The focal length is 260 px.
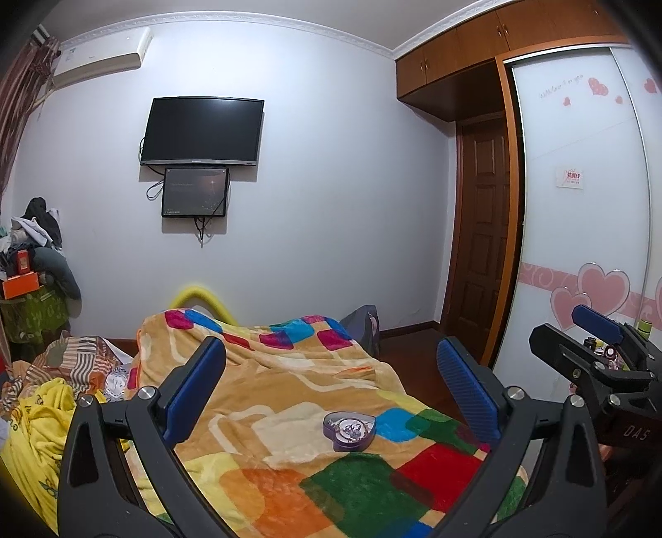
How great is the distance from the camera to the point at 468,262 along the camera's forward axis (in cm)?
197.2

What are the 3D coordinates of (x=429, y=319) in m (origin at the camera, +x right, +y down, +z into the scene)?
(0.962, 0.515, 2.342)

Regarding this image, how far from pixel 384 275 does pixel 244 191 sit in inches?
48.11

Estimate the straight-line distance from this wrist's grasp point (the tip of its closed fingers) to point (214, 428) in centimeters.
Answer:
42.1

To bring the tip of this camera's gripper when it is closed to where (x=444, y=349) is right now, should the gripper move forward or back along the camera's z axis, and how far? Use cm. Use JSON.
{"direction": "back", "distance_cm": 2.0}

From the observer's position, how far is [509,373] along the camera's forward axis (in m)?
1.018

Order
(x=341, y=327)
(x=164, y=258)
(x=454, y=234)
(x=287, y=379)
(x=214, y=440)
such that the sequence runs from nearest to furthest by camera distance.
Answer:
(x=214, y=440), (x=287, y=379), (x=341, y=327), (x=164, y=258), (x=454, y=234)

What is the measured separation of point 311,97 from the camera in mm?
1474

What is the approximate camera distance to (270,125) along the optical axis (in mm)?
1417

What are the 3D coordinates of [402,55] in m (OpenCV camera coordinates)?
(0.608, -1.813, 1.559)

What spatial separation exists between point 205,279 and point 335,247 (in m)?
0.897

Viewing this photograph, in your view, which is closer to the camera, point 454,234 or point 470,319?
point 470,319

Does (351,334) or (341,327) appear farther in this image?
(351,334)

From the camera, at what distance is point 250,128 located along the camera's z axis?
1.300 m

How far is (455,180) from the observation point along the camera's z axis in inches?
80.20

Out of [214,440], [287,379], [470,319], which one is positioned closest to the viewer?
[214,440]

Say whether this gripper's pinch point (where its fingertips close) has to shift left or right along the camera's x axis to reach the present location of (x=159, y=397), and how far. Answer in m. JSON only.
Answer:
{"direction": "left", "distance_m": 0.061}

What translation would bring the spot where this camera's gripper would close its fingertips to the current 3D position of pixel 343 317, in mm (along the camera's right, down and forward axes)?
(88, 345, 1768)

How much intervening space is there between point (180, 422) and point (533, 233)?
4.473ft

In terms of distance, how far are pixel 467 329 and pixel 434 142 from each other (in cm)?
169.8

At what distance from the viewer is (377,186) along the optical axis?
5.947ft

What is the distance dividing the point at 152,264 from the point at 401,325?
2.024 meters

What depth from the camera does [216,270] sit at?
145.9cm

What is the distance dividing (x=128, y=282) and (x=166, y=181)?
0.670 m

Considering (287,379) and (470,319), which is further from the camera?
(470,319)

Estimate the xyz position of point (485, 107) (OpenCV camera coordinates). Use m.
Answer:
(1.247, -1.288, 1.471)

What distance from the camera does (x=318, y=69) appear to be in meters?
1.441
